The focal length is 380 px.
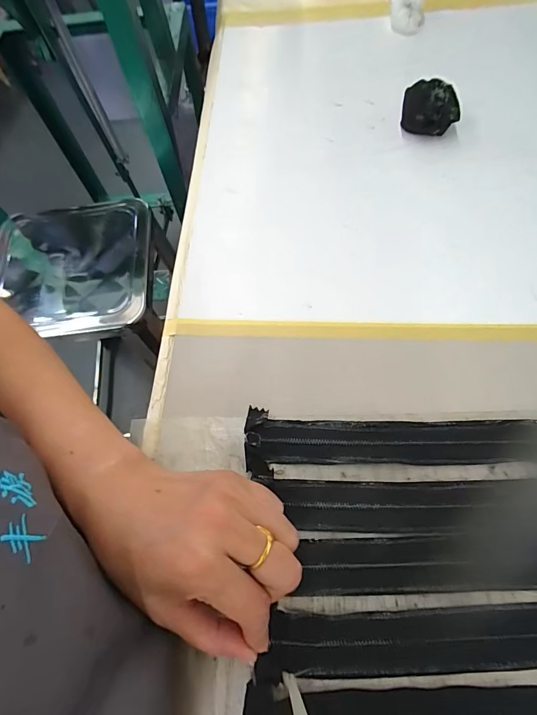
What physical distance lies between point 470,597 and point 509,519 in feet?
0.181

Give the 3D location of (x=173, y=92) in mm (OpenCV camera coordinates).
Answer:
(-177, -497, 722)

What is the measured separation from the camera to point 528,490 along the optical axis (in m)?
0.256

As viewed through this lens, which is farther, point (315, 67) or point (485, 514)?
point (315, 67)

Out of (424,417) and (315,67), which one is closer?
(424,417)

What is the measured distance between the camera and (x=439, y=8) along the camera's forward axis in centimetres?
51.8

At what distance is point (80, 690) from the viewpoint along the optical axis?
0.150 meters

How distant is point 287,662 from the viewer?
0.220m

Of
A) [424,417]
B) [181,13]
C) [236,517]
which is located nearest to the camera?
[236,517]

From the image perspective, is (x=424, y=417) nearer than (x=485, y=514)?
No

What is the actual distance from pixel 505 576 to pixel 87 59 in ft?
4.147

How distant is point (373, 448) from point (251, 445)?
8.5cm

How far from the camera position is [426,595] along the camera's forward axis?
0.234m

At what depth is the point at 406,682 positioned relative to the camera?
0.704 feet

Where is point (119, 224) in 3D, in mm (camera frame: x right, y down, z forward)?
(-285, -256, 737)

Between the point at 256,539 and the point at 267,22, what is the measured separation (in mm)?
649

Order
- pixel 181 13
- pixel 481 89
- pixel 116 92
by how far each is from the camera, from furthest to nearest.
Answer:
pixel 116 92
pixel 181 13
pixel 481 89

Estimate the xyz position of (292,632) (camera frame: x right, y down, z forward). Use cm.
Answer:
(1.4, 16.3, 22.8)

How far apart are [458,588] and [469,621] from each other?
0.018 m

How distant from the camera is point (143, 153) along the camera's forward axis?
45.28 inches

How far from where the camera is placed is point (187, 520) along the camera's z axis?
7.58 inches

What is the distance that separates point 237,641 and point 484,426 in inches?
8.29

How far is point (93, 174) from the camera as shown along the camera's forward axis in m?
1.208
